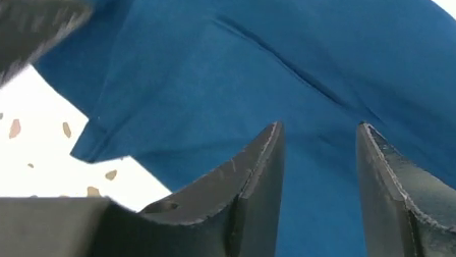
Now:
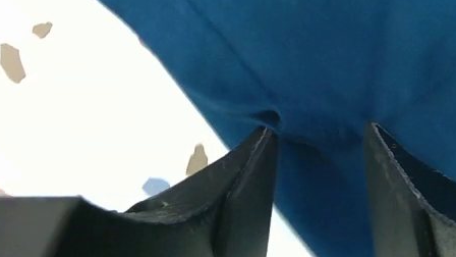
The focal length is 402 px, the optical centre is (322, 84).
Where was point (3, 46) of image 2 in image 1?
[89, 188]
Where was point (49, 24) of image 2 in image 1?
[116, 172]
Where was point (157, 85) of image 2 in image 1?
hidden
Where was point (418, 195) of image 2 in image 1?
on the gripper
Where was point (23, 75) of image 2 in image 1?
hidden
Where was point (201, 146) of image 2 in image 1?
hidden
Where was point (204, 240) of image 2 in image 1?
on the gripper
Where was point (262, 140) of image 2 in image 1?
on the gripper
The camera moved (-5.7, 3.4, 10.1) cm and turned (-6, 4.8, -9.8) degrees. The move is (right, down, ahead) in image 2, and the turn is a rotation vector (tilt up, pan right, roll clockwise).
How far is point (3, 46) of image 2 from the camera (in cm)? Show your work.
In image 1: (89, 188)
Lens distortion: too large to triangulate
Estimated depth ≈ 19.4 cm
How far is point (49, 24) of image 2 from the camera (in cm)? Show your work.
In image 1: (116, 172)
Lens distortion: too large to triangulate
Estimated depth ≈ 18.6 cm
